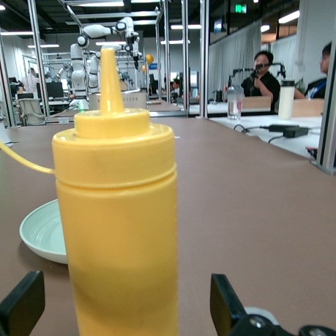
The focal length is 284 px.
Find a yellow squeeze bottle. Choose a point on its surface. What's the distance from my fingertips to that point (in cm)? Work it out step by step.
Where the fingertips would meet: pixel (130, 279), depth: about 16.4 cm
Yellow squeeze bottle: pixel (116, 242), depth: about 12.7 cm
Ahead = object depth - fingertip depth = 12.7 - 16.4 = -3.7 cm
Right of the fingertips: about -0.4 cm
Down from the fingertips: about -3.1 cm
Total distance = sqrt(ahead^2 + right^2 + down^2) = sqrt((-3.7)^2 + (-0.4)^2 + (-3.1)^2) = 4.8 cm
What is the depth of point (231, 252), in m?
0.33
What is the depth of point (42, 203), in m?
0.49
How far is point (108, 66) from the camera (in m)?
0.13
